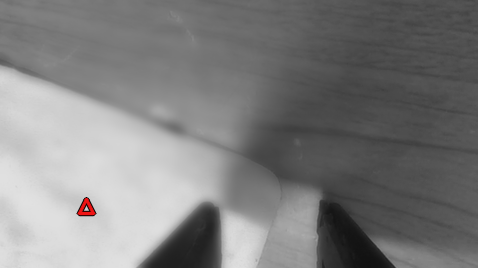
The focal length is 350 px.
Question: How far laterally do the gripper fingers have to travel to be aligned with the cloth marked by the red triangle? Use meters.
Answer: left by 0.061m

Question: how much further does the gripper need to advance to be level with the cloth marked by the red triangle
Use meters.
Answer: approx. 0.016m

